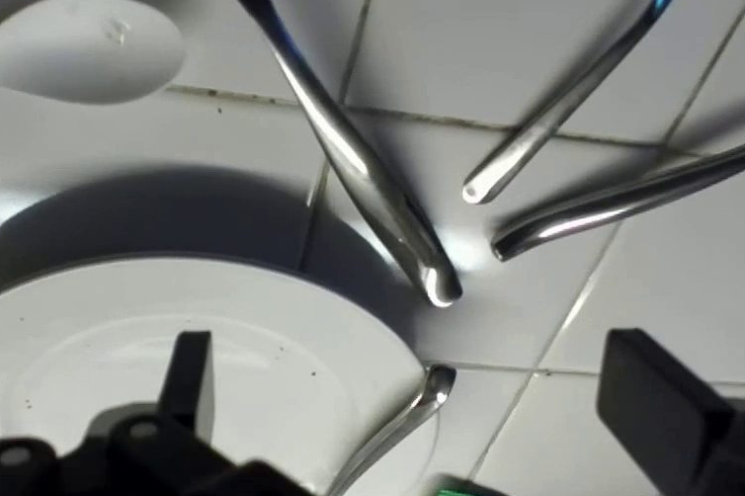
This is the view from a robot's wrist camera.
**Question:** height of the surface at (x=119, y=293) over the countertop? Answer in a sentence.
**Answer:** Measured up from the countertop, the surface at (x=119, y=293) is at 0.016 m.

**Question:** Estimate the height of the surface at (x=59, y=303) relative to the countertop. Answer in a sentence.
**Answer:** The surface at (x=59, y=303) is 0.017 m above the countertop.

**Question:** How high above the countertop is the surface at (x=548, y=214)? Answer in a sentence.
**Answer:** The surface at (x=548, y=214) is 0.000 m above the countertop.

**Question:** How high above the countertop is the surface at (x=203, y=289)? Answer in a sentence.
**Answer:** Relative to the countertop, the height of the surface at (x=203, y=289) is 0.017 m.

